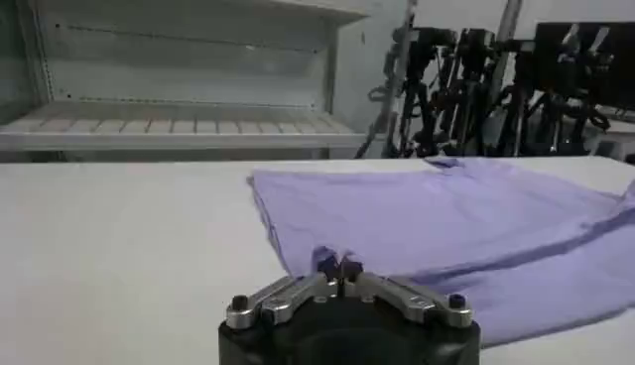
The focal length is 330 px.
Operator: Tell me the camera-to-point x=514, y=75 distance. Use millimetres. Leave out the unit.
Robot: 1329
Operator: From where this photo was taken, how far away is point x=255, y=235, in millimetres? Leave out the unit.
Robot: 329
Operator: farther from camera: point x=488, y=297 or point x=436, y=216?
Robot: point x=436, y=216
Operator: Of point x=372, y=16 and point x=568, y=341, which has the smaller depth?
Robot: point x=568, y=341
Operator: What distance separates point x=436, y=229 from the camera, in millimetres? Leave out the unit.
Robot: 374
